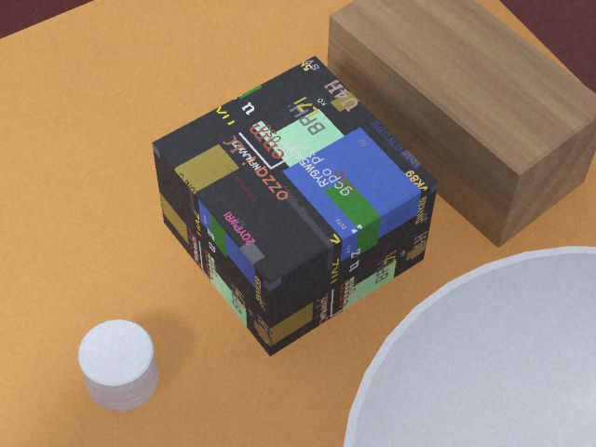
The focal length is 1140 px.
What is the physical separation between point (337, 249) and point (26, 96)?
0.18 m

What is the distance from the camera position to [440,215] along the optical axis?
478 mm

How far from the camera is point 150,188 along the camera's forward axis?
19.07 inches

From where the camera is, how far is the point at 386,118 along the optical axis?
1.582 ft

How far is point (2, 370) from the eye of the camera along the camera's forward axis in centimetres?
43.5

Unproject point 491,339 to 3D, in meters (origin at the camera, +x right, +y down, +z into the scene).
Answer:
(0.071, 0.042, 0.418)

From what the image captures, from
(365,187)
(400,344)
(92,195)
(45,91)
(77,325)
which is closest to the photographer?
(400,344)

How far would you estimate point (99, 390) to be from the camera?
41.4cm

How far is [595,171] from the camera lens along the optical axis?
0.49m

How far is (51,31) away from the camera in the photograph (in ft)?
1.75

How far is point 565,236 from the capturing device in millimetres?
473

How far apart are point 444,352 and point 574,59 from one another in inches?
54.52

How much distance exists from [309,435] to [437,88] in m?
0.14

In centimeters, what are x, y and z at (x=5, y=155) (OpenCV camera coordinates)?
(-12.7, -3.0, 49.4)

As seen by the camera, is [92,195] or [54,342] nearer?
[54,342]

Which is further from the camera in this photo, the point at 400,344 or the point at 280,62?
the point at 280,62
